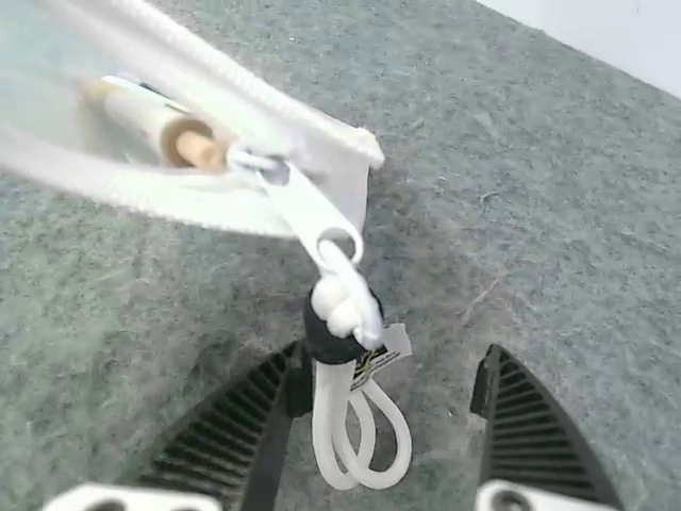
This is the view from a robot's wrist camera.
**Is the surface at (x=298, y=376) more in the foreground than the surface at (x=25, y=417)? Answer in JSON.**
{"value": true}

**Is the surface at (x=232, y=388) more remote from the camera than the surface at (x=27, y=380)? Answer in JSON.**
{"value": false}

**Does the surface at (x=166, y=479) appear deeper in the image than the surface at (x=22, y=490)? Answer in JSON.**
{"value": false}

